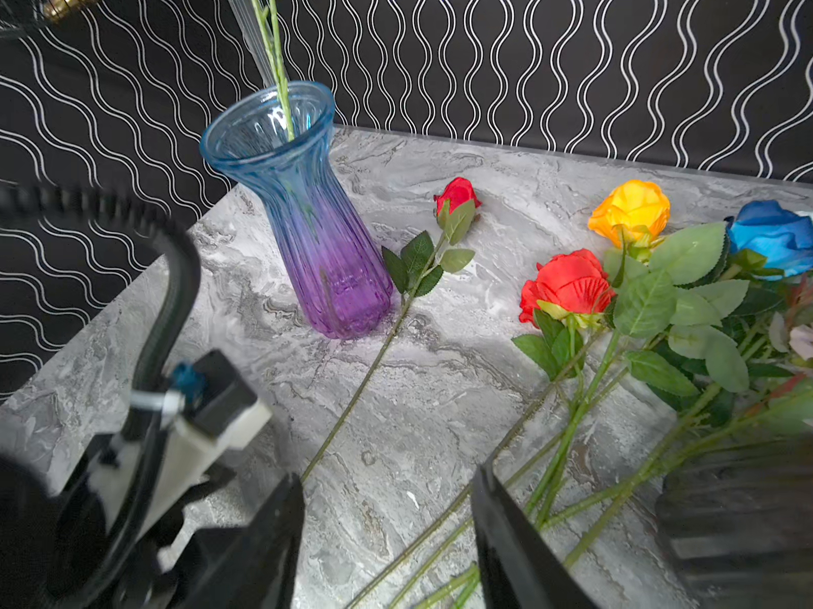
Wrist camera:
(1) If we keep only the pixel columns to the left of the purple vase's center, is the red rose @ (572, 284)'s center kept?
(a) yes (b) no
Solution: b
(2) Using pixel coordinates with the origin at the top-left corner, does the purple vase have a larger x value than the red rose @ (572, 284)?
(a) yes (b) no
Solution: b
